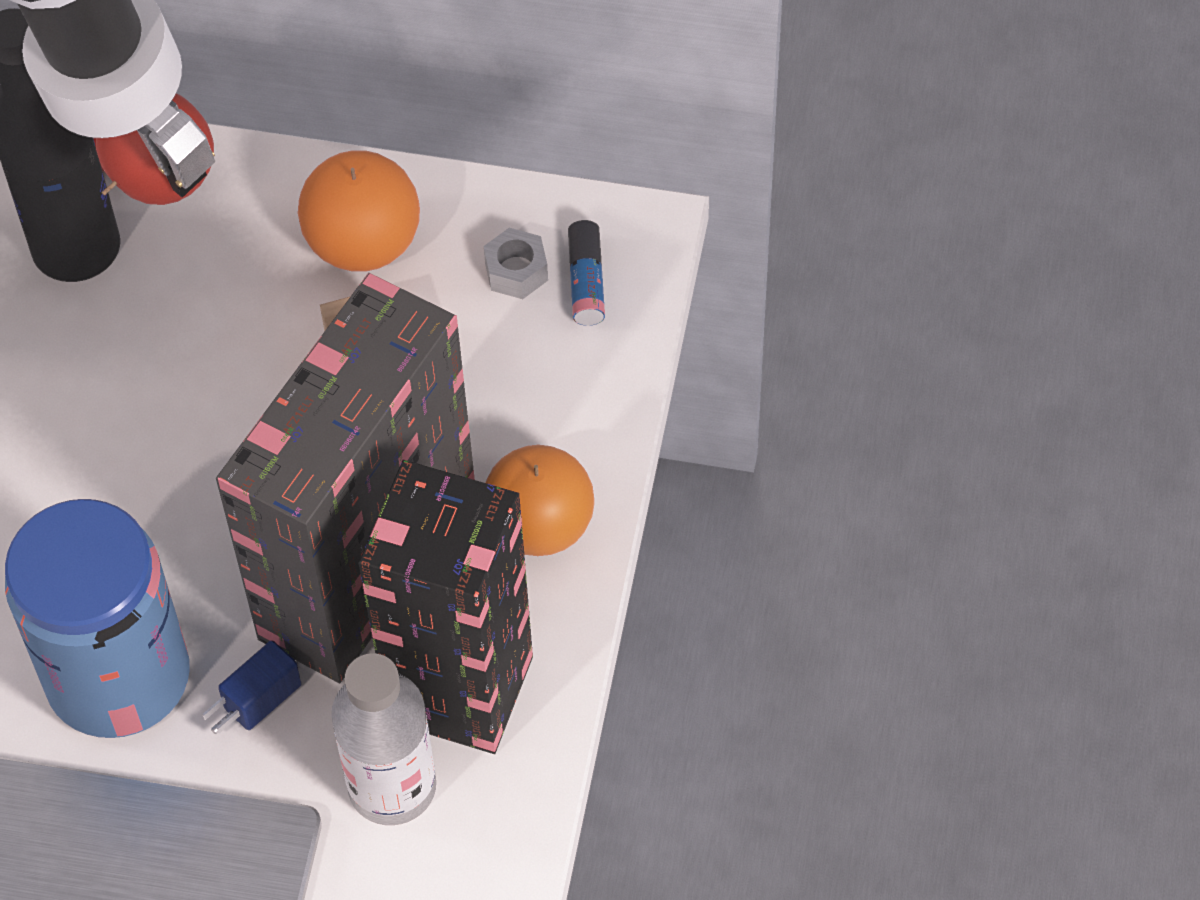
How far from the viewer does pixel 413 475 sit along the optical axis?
1.67m

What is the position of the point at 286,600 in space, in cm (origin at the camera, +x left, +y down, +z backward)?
(18.5, 8.9, -176.5)

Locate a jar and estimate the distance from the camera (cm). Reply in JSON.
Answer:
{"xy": [97, 618], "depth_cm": 168.9}

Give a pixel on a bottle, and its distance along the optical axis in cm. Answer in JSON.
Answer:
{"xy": [383, 742], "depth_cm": 169.1}

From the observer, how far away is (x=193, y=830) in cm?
177.1

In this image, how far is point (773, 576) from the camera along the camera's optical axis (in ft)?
9.12

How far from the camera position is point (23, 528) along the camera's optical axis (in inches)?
67.65

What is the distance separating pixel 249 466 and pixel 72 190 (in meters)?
0.32

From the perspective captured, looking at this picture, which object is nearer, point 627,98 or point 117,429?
point 117,429

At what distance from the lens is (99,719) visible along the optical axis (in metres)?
1.79

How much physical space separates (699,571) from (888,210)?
44.9 centimetres

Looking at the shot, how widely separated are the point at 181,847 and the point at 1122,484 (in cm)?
130.5

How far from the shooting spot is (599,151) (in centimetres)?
243.6

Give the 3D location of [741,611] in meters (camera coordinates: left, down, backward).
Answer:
(-0.130, 0.149, -2.762)

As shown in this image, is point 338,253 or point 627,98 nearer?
point 338,253

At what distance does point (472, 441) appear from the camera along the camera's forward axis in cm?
191.6

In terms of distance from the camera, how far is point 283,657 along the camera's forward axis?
71.00 inches

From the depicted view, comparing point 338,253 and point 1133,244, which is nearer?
point 338,253

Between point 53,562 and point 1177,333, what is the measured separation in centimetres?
149.3
